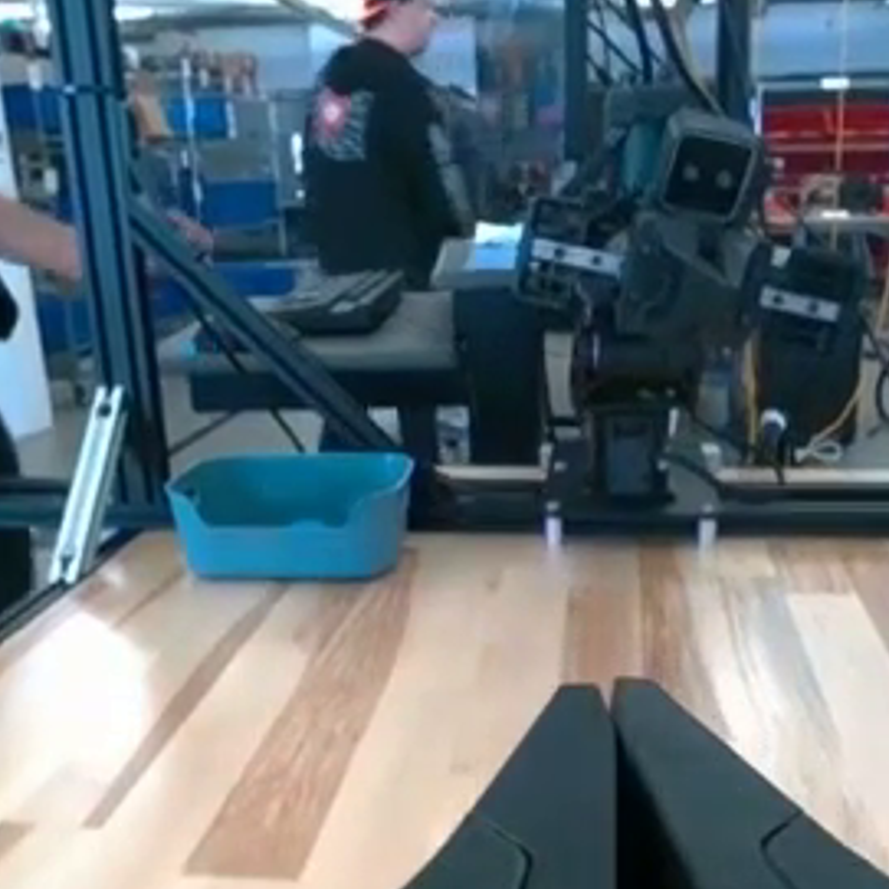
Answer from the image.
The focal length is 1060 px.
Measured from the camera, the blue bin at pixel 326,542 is 66.8cm away.
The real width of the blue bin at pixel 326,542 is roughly 14.5cm.
